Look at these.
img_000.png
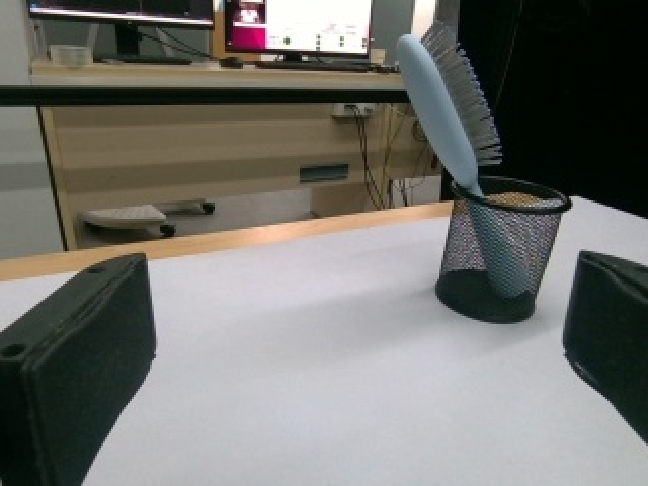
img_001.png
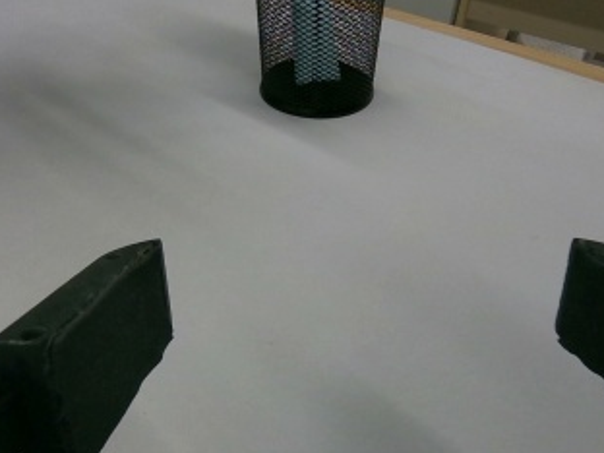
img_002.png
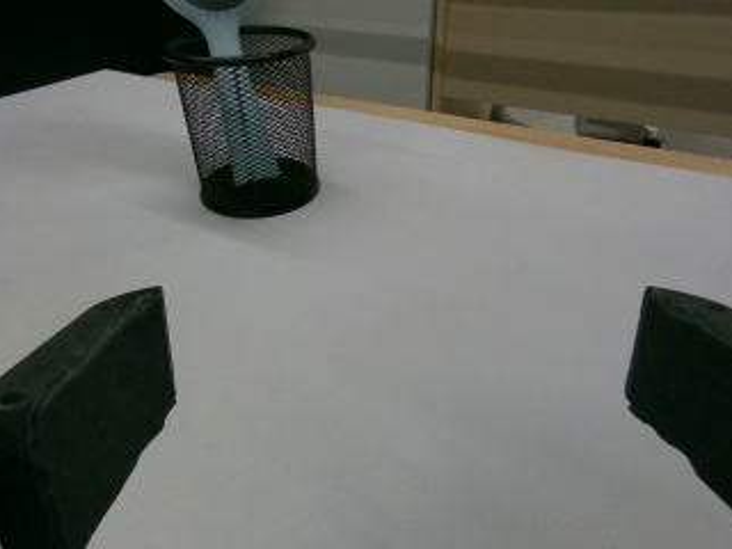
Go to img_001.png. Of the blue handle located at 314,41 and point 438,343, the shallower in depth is point 438,343.
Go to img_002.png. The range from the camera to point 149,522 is 6 inches.
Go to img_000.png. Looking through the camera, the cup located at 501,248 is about 13 inches away.
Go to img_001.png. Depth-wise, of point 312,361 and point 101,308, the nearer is point 101,308.
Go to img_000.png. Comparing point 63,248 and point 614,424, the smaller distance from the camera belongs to point 614,424.
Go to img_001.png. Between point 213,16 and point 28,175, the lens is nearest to point 28,175.
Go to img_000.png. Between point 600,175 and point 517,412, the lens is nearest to point 517,412.
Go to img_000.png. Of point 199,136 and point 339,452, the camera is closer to point 339,452.
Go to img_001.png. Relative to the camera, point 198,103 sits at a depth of 12 inches.
